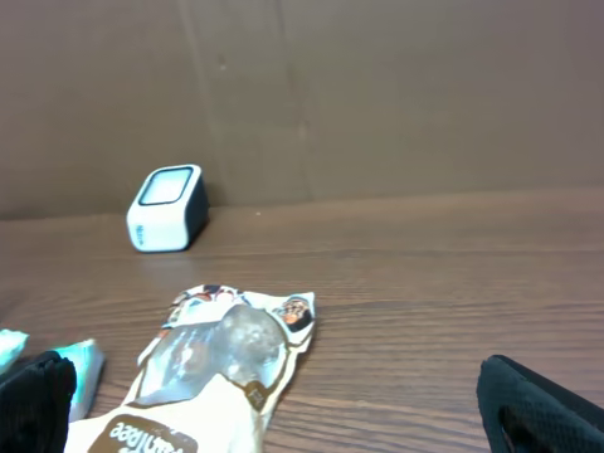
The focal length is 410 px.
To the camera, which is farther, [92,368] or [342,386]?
[92,368]

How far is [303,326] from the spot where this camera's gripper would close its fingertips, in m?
0.268

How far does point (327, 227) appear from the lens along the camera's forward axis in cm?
56.4

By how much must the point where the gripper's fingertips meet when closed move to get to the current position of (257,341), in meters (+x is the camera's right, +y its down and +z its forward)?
(-0.033, 0.061, 0.243)

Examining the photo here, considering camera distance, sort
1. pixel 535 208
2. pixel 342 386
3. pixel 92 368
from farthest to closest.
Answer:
pixel 535 208 > pixel 92 368 > pixel 342 386

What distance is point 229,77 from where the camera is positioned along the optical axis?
59.0 cm

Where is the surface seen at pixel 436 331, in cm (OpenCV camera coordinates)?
(11.5, 9.0, 35.5)

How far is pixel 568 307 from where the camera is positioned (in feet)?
1.168

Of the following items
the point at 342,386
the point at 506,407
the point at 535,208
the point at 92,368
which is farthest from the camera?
the point at 535,208

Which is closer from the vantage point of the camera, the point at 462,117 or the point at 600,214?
the point at 600,214

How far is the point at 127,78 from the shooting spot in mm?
630

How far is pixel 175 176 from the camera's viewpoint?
0.603 metres

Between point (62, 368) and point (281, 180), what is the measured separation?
22.48 inches

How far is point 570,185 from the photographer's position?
558mm

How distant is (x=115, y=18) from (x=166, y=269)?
38.3 centimetres

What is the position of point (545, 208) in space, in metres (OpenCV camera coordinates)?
(0.301, -0.023, 0.515)

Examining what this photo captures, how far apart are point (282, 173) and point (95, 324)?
0.342 m

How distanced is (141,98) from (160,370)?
0.469m

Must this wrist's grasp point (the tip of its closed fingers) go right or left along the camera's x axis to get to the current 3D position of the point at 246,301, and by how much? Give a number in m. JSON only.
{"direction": "left", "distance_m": 0.048}

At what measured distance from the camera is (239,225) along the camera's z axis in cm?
61.4

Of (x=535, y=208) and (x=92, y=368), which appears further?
(x=535, y=208)

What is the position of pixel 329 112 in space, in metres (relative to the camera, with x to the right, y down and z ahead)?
(0.038, -0.162, 0.582)

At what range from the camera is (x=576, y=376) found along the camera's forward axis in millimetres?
294

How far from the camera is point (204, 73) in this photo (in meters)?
0.597

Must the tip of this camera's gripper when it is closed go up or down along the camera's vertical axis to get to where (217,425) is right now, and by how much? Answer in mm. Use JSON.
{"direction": "down", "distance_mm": 97}

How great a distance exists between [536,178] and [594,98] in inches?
4.42

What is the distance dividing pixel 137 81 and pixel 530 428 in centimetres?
68.1
